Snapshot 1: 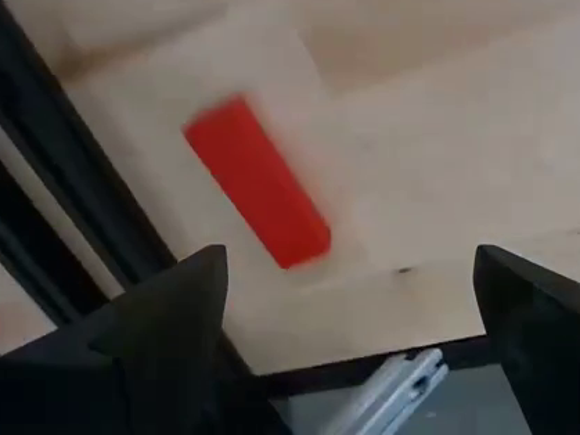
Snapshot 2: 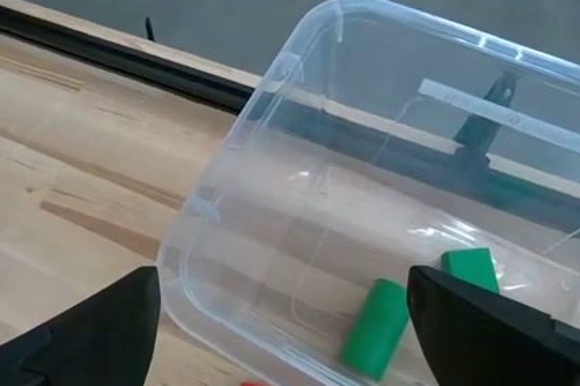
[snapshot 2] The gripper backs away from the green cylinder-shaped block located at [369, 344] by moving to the left.
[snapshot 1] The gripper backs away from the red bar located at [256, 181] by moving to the right.
